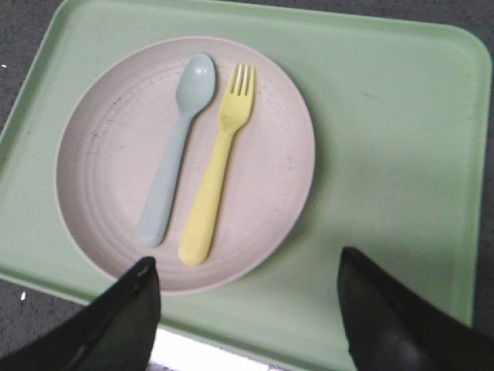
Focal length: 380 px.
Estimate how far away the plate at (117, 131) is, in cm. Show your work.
Physical size ≈ 20.0 cm
Edges: (66, 127), (305, 199)
Size in pixels = √((305 - 66)² + (199 - 127)²) = 250 px
Distance = focal length × physical size / size in pixels = 380 × 20.0 / 250 = 30.4 cm
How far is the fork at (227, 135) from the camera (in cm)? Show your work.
Physical size ≈ 16.4 cm
Edges: (190, 265), (248, 65)
Size in pixels = √((248 - 190)² + (265 - 65)²) = 208 px
Distance = focal length × physical size / size in pixels = 380 × 16.4 / 208 = 30.0 cm
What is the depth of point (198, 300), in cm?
27.7
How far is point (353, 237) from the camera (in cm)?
27.2
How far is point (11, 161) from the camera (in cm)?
33.7
